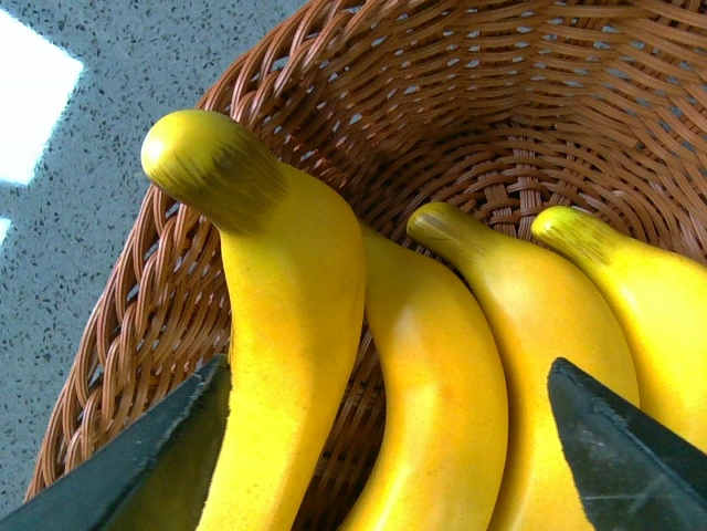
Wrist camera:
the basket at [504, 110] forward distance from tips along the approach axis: 9.1 cm
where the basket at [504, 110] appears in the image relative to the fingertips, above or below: above
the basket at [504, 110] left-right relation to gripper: right
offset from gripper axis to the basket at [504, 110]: 4.6 cm to the right, 4.1 cm up
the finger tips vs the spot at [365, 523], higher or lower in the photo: higher
